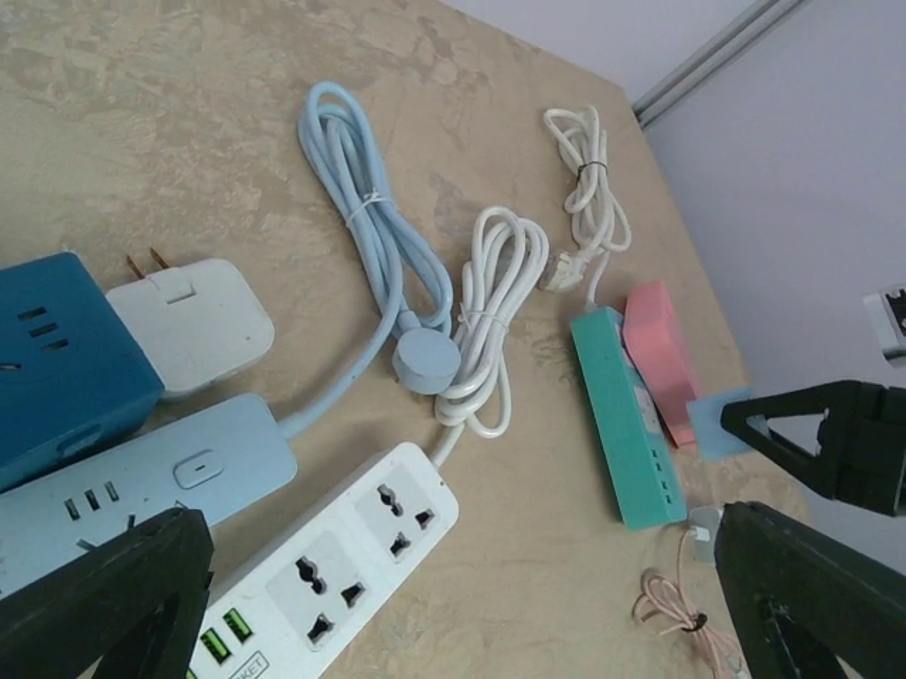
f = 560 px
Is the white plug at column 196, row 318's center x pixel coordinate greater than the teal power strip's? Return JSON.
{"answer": "no"}

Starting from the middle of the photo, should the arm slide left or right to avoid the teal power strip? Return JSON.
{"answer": "left"}

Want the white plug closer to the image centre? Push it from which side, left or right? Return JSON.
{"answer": "left"}

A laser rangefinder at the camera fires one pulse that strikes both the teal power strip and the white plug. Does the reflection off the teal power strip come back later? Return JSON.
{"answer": "yes"}

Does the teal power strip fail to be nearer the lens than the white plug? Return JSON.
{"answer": "yes"}

